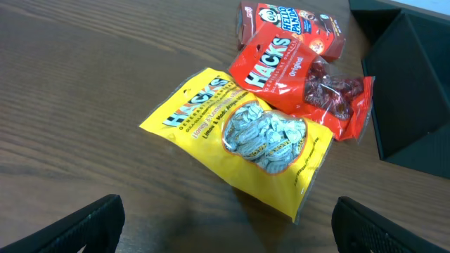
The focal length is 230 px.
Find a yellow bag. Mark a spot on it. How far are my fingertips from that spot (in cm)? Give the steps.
Where the fingertips would meet: at (224, 207), depth ≈ 9.5 cm
Yellow bag: at (261, 147), depth ≈ 18.8 cm
Ahead = object depth - fingertip depth = 18.8 - 9.5 = 9.3 cm
Right of the fingertips ≈ 3.0 cm
Down from the fingertips ≈ -1.6 cm
Distance = sqrt(ahead^2 + right^2 + down^2) = sqrt(9.3^2 + 3.0^2 + (-1.6)^2) = 9.9 cm
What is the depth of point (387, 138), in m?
0.249
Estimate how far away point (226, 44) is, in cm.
32.0
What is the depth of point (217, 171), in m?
0.202
